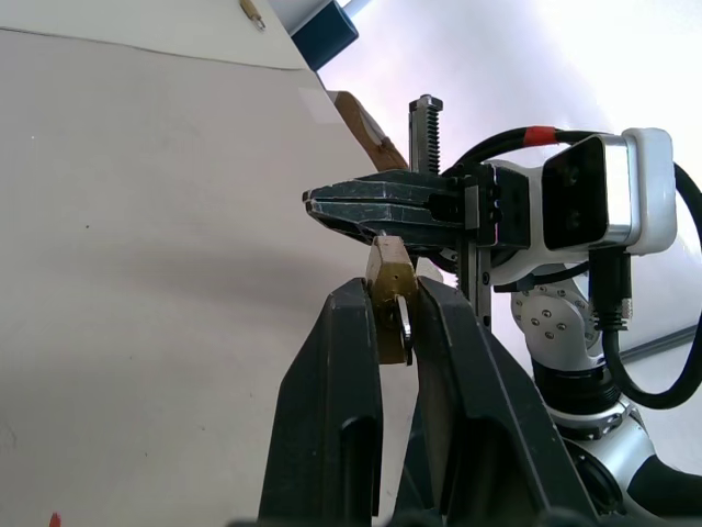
The padlock at (389, 280) — depth? Round it. Spell it out. Answer: ten centimetres
Are the camera and the point at (391, 195) separated by more than 39 centimetres? Answer: no
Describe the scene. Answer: Black gripper jaws in the foreground hold a small brass-coloured padlock, while a second robot arm with a dark gripper reaches in from the right. That arm is white and silver, with black cables and a red band on one of them. A plain pale surface fills the left side, with a few small objects near its edges.
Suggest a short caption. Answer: Two robot grippers meet at a small brass-coloured lock above a pale surface.
Okay, the point at (88, 267) versus the point at (183, 81): which one's closer to the camera? Answer: the point at (88, 267)
